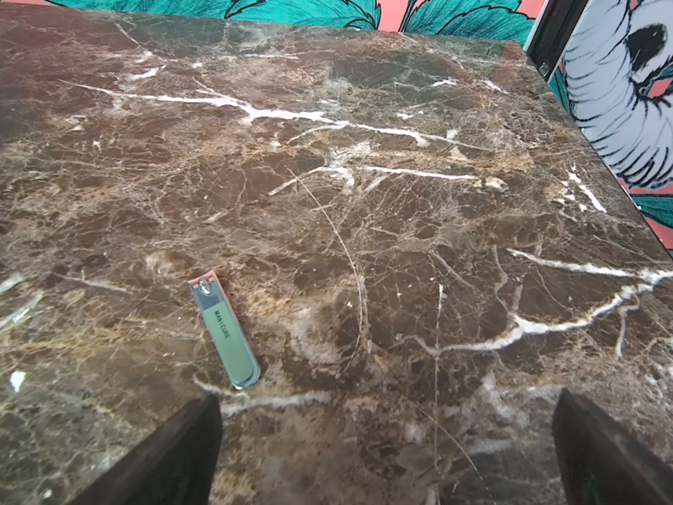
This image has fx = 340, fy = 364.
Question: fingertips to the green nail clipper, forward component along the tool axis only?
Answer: 62mm

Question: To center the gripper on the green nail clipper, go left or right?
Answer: left

